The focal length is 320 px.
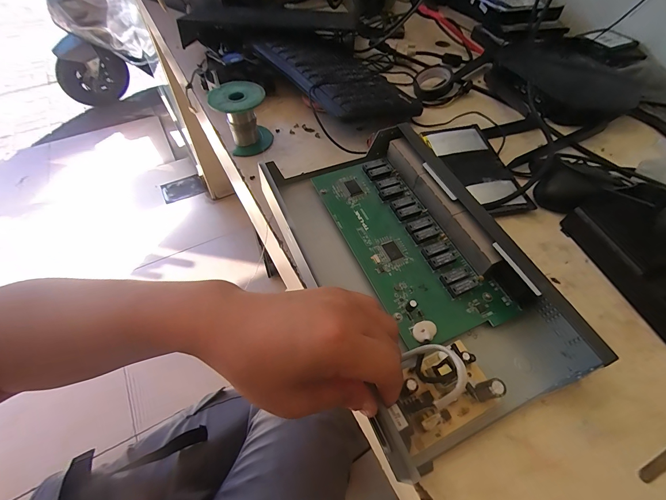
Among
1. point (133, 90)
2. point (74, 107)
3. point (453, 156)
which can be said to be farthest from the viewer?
point (133, 90)

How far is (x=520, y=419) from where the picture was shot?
0.800ft

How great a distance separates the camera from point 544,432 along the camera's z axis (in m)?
0.239

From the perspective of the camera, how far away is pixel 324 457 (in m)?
0.365

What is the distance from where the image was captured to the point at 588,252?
0.333 m

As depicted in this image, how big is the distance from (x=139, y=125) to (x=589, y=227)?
1.763 meters

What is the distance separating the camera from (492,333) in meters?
0.281

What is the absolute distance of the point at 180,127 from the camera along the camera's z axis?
1480mm

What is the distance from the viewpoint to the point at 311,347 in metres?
0.171

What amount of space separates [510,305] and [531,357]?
0.148ft

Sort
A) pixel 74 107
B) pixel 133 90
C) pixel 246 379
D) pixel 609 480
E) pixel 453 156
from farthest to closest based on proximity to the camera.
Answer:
pixel 133 90, pixel 74 107, pixel 453 156, pixel 609 480, pixel 246 379

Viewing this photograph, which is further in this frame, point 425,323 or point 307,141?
point 307,141

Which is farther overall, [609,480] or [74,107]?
[74,107]

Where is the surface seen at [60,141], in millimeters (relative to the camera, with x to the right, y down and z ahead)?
(-1256, -497, 1490)

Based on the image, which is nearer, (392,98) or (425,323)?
(425,323)

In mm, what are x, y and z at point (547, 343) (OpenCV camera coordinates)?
(185, 80, 278)

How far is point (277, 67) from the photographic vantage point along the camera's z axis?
471 millimetres

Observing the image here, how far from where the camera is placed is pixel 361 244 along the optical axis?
31.4cm

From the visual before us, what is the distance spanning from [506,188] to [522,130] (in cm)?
14.7

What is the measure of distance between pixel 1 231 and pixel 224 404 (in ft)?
4.225

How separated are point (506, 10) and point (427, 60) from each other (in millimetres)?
151

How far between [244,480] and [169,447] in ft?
0.334

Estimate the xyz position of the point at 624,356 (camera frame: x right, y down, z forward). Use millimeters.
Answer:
(247, 90, 274)
